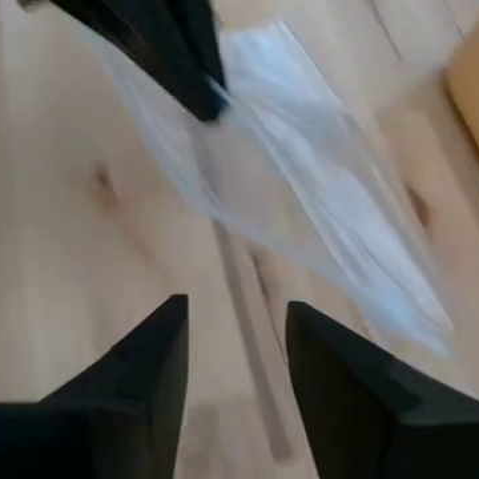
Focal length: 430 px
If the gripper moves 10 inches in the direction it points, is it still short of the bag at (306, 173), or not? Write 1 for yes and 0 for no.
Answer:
0
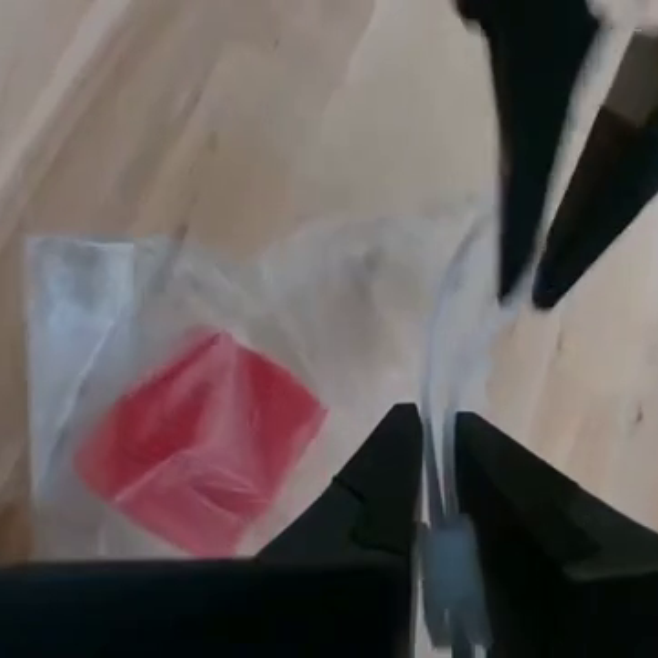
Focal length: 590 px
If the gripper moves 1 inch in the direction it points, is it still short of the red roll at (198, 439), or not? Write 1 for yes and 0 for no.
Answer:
1
